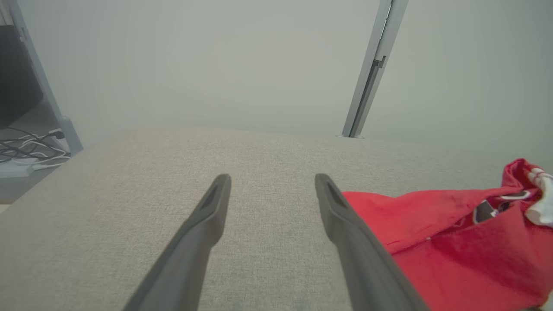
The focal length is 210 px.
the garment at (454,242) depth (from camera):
0.20 metres
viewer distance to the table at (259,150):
0.36 metres
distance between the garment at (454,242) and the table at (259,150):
0.27 metres
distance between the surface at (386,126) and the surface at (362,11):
0.37 metres
